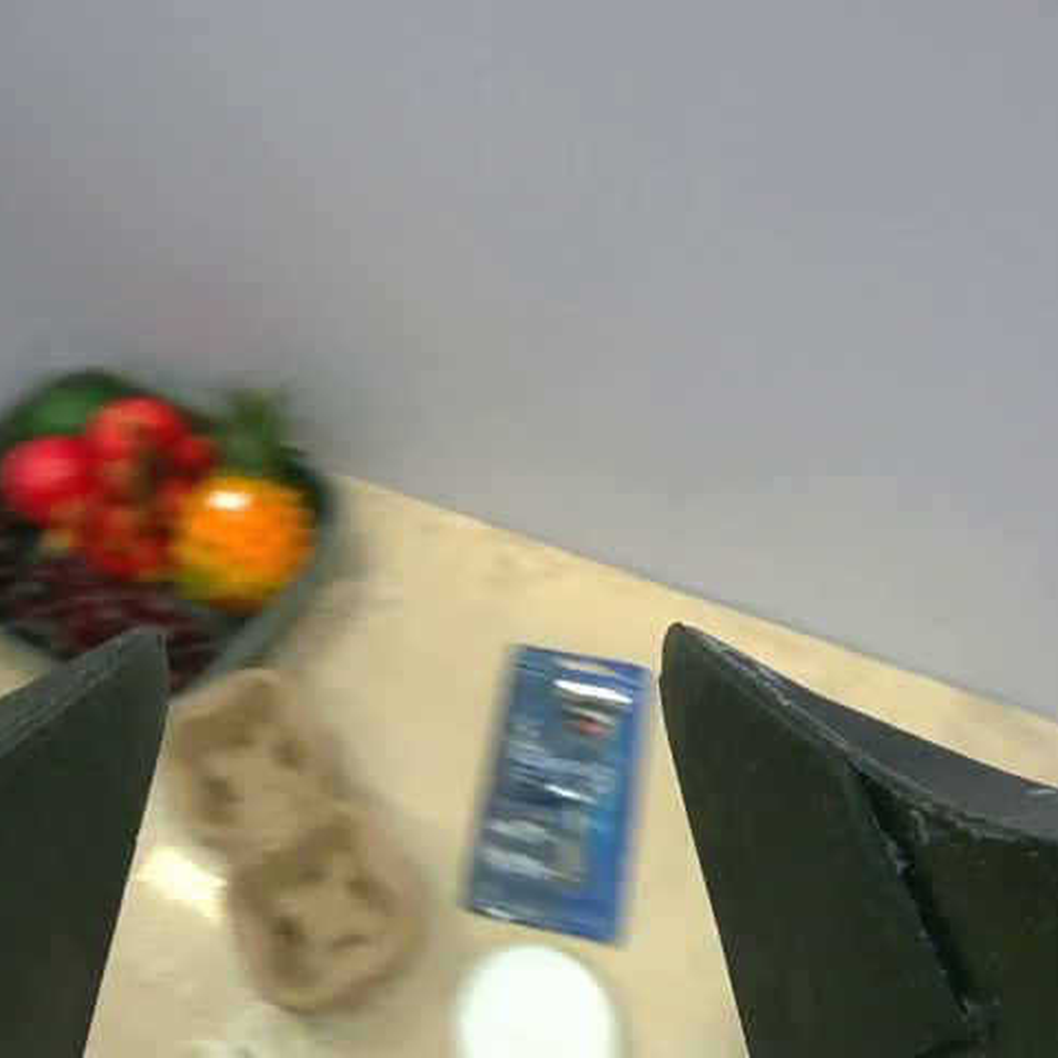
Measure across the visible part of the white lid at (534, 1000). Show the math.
True span ~ 9.0 cm
Opposite edges: (457, 1000), (609, 1000)
Span in the image = 609 - 457 = 152 px
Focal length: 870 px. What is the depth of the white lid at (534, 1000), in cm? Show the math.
Depth = focal length * true span / span in the image = 870 * 9.0 / 152 = 51.5 cm
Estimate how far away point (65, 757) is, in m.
0.10
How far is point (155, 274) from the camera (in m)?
0.69
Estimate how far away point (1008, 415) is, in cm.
44.3
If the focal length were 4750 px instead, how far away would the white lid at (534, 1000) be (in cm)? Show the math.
Depth = focal length * true span / span in the image = 4750 * 9.0 / 152 = 281.2 cm
